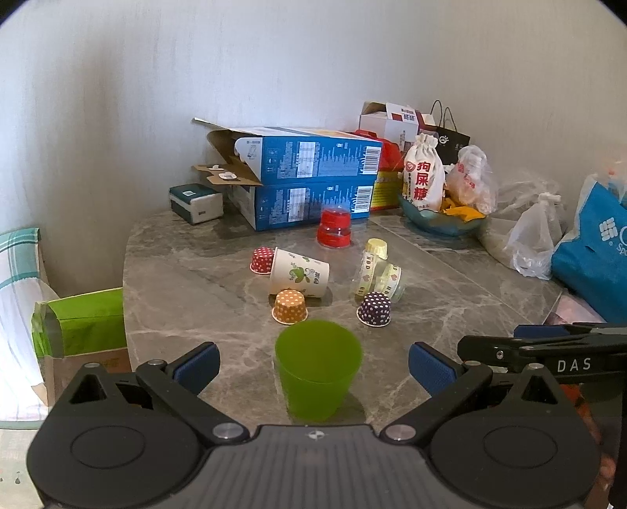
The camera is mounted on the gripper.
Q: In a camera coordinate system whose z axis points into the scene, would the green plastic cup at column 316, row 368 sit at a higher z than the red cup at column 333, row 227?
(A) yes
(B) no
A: (B)
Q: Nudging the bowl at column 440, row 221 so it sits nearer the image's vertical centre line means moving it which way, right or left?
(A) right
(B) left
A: (B)
